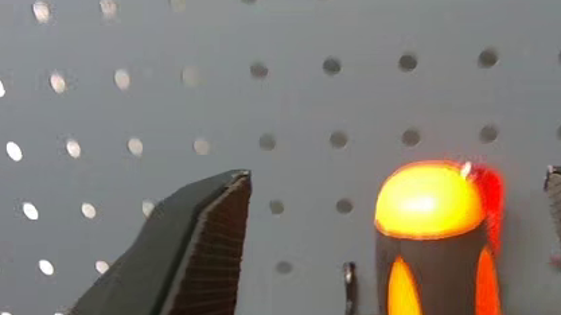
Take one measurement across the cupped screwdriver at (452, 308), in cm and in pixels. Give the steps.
Real size ≈ 2.7 cm
Endpoints: (378, 308), (499, 308)
Size in pixels = 499 - 378 = 121 px
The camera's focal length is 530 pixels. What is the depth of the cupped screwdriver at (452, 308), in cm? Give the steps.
Depth = focal length × real size / size in pixels = 530 × 2.7 / 121 = 11.8 cm
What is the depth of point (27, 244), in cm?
21.1
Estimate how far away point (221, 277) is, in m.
0.082
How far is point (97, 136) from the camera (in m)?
0.193
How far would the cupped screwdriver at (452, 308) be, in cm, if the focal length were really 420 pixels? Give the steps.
Depth = focal length × real size / size in pixels = 420 × 2.7 / 121 = 9.4 cm
